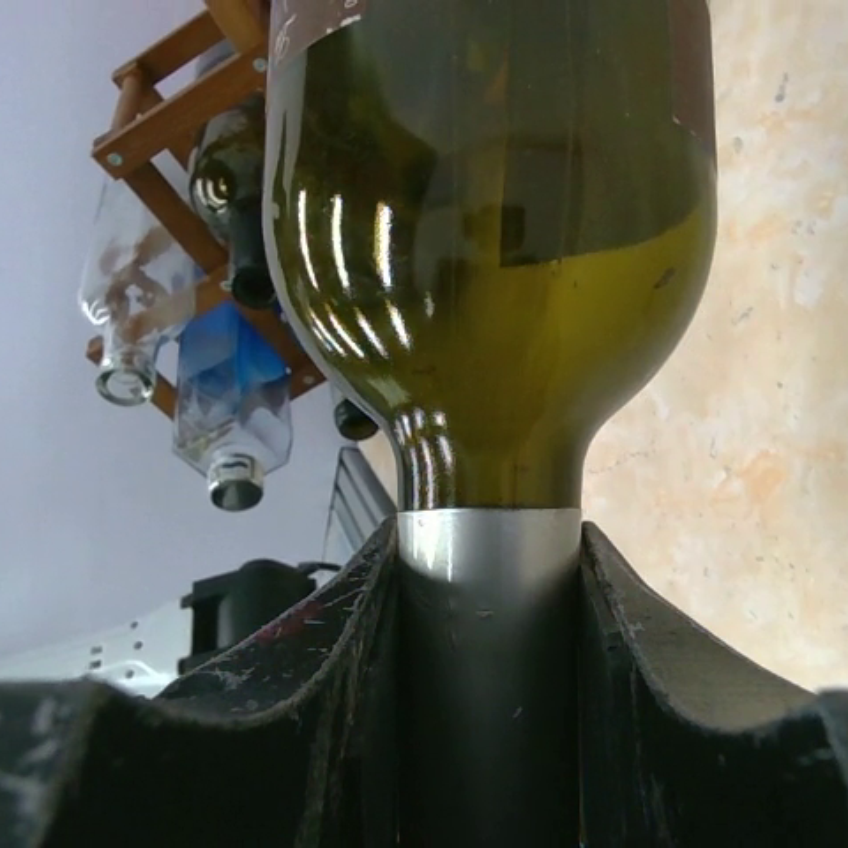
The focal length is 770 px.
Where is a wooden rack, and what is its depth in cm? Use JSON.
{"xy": [156, 122], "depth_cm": 43.8}
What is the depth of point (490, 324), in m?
0.10
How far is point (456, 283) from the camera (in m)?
0.10
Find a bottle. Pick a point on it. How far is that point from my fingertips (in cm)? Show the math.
Where the fingertips would meet: pixel (497, 534), depth ≈ 14.9 cm
Bottle: pixel (234, 424), depth ≈ 51.1 cm
Ahead = object depth − fingertip depth = 51.1 − 14.9 = 36.2 cm
Right of the fingertips ≈ -18.6 cm
Down from the fingertips ≈ -2.3 cm
Distance = √(ahead² + right² + down²) = √(36.2² + (-18.6)² + (-2.3)²) = 40.8 cm
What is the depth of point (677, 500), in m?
0.31
